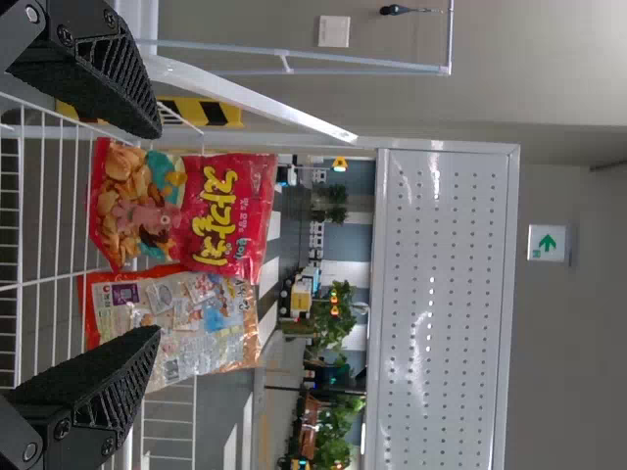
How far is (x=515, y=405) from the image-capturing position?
95.94 inches

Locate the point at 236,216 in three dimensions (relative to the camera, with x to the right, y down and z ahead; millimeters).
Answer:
(-95, -18, 483)

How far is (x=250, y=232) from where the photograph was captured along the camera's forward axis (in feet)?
1.63

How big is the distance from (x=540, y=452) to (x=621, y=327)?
0.94 meters

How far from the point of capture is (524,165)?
2263mm

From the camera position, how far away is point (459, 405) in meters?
0.53

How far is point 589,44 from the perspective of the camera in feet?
4.76

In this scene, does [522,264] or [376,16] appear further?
[522,264]

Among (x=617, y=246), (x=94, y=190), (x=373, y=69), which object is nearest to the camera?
(x=94, y=190)

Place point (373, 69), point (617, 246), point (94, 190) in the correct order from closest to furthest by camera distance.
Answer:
point (94, 190) < point (373, 69) < point (617, 246)

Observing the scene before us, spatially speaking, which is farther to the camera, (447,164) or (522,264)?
(522,264)

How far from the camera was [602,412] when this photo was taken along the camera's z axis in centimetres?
227.0

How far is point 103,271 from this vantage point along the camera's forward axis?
1.550 feet

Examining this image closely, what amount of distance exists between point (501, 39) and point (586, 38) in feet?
1.03

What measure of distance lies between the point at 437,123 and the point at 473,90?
0.18 m

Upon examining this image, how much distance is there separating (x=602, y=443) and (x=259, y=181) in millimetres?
2831

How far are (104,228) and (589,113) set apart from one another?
5.591 feet

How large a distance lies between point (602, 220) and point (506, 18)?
4.419 feet

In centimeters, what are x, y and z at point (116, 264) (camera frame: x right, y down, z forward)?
(-23.7, 4.1, 46.2)

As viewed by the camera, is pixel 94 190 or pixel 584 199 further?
pixel 584 199

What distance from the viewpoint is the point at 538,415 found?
94.03 inches

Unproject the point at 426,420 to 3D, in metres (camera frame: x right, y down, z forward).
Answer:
(0.159, 0.265, 0.534)

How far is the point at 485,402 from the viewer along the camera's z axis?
1.754 ft
